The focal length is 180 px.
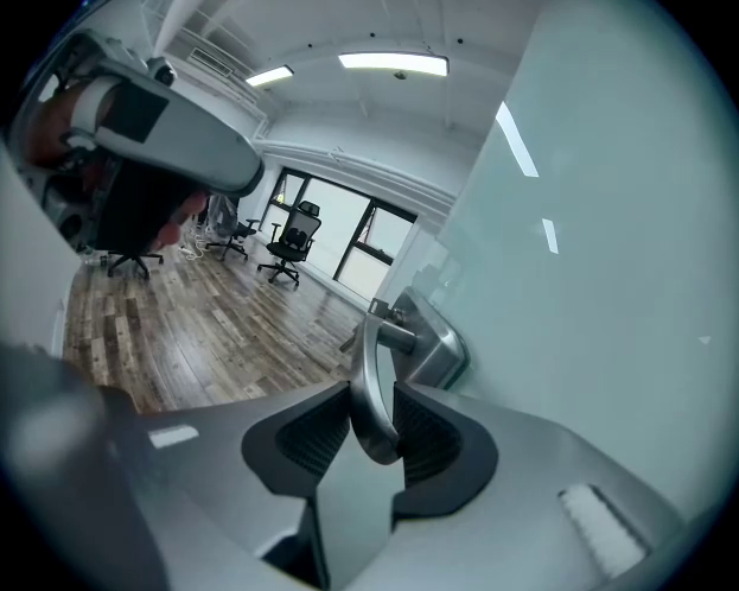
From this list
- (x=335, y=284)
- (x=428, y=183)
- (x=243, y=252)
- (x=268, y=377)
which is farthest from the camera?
(x=335, y=284)

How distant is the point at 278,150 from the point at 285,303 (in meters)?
3.104

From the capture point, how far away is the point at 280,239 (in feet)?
8.149

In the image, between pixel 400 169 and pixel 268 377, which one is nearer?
pixel 268 377

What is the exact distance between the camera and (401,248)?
8.542ft

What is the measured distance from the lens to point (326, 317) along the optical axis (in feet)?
7.393

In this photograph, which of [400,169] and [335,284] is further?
[335,284]

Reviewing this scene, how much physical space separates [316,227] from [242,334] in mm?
1810

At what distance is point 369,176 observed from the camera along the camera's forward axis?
2.485 m

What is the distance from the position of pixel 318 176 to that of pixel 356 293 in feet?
7.801

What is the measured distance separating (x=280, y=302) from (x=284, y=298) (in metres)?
0.118

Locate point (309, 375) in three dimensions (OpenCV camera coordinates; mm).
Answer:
(-490, 649, 1343)

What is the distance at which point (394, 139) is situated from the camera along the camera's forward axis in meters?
2.222

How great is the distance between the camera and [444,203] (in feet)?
6.728

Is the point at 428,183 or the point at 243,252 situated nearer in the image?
the point at 428,183

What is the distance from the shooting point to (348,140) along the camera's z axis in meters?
2.448

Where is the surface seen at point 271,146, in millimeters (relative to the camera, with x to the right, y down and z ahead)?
(-1927, -2891, 2627)

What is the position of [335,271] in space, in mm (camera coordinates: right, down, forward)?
(-632, -447, 3238)

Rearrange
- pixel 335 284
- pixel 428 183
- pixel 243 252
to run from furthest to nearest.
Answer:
pixel 335 284, pixel 243 252, pixel 428 183

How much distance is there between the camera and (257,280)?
214.3cm

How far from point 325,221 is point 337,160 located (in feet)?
3.679

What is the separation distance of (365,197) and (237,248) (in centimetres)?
222.6

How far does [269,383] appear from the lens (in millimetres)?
1116
